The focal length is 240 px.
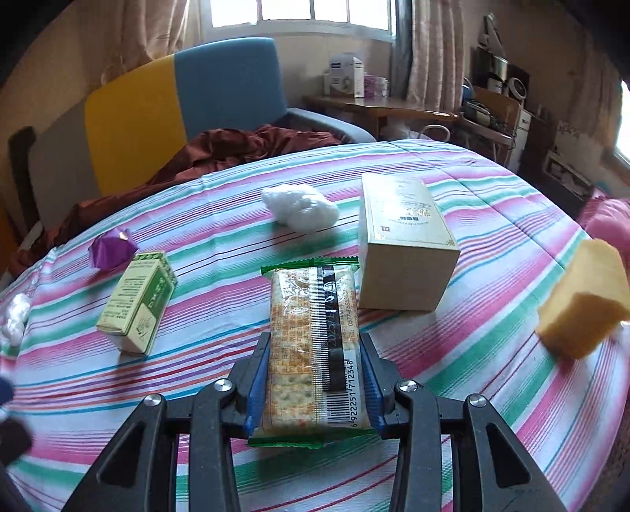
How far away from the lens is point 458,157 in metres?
0.362

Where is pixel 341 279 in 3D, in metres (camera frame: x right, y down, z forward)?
(0.016, 0.002, 0.132)

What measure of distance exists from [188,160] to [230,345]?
1.419 ft

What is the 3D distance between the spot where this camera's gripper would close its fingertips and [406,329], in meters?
0.055

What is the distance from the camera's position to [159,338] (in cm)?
13.5

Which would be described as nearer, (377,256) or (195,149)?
(377,256)

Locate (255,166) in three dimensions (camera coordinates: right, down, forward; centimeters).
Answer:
(-8.5, -16.0, 32.3)

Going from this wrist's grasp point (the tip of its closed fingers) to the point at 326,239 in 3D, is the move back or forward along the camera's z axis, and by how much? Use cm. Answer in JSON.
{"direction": "forward", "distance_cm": 7.0}

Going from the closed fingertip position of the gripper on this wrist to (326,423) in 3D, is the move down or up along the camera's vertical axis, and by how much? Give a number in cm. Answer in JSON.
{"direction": "down", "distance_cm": 2.2}

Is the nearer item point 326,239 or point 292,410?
point 292,410

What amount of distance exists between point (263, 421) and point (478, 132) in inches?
64.25

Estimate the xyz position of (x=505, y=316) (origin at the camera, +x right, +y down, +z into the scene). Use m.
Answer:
(0.137, 0.029, 0.131)

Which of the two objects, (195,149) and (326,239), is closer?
(326,239)

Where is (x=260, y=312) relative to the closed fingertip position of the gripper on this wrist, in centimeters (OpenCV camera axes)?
(-3.5, -1.3, 2.1)

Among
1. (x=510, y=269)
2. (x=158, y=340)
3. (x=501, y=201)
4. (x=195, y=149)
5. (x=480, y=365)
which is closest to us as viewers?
(x=480, y=365)

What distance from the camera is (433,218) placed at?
129 mm

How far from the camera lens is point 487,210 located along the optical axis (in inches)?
9.13

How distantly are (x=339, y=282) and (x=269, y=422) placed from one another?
79 mm

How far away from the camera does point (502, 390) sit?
96mm

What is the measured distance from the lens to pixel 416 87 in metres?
0.971

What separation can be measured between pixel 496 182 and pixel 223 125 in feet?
2.636

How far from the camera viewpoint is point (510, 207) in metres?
0.242

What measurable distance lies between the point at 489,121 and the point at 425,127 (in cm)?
78.6

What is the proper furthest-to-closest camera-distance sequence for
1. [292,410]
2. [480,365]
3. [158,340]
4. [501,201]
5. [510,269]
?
[501,201] → [510,269] → [158,340] → [480,365] → [292,410]

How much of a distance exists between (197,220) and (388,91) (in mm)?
1399

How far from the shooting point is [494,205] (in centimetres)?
24.1

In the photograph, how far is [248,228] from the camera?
0.214 m
